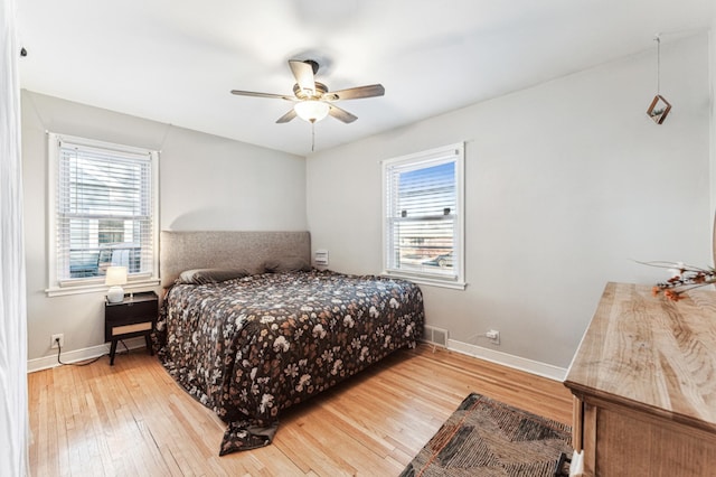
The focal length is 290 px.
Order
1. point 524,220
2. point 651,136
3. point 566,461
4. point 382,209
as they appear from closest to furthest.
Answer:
point 566,461, point 651,136, point 524,220, point 382,209

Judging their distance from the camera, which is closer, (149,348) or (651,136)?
(651,136)

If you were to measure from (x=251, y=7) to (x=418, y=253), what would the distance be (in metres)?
2.68

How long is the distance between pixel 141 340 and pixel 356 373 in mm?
2462

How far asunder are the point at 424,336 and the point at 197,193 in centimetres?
322

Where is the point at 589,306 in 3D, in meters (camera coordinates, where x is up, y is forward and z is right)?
(-0.54, 2.33, 1.85)

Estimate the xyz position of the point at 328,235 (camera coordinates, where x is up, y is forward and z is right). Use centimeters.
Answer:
(4, 442, -45)

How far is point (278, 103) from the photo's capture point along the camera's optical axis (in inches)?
114

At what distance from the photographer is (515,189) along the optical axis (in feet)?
8.84

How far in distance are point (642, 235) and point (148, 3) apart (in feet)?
11.7

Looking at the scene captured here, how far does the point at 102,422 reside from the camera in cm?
193

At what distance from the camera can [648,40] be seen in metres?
1.98

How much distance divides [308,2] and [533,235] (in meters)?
2.46

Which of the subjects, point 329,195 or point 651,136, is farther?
point 329,195

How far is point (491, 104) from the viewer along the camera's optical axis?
281 cm

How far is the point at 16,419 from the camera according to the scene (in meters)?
0.84

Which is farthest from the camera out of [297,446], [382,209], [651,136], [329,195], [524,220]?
[329,195]

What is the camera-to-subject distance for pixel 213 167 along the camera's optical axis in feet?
12.2

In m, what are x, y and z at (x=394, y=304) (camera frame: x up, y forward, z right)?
(-0.65, 2.89, 0.36)

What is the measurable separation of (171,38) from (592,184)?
3.26 metres

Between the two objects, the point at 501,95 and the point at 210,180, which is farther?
the point at 210,180

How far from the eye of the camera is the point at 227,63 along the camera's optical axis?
2205 millimetres

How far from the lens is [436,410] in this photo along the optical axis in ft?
6.83
